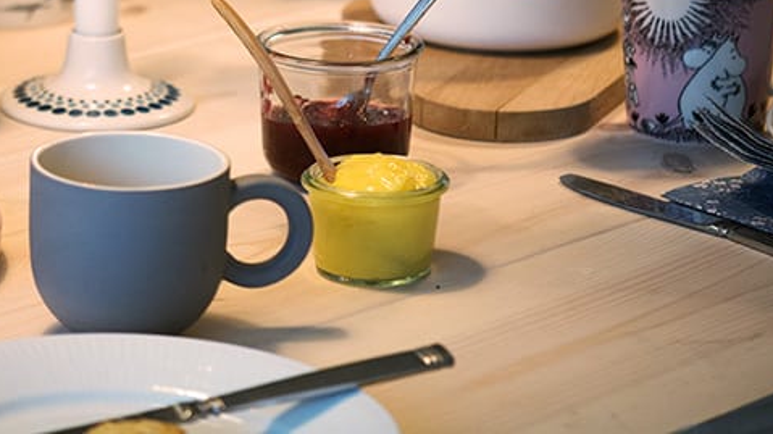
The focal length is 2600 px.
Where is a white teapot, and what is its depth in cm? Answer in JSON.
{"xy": [470, 0], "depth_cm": 146.4}
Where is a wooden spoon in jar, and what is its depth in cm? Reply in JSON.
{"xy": [276, 84], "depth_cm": 125.4}
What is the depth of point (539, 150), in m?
1.379
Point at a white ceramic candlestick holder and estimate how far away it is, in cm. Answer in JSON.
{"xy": [96, 92], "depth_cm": 141.3}
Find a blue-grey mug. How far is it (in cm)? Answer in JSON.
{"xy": [146, 231], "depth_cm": 112.0}
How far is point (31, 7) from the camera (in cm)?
155.1
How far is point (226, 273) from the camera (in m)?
1.166
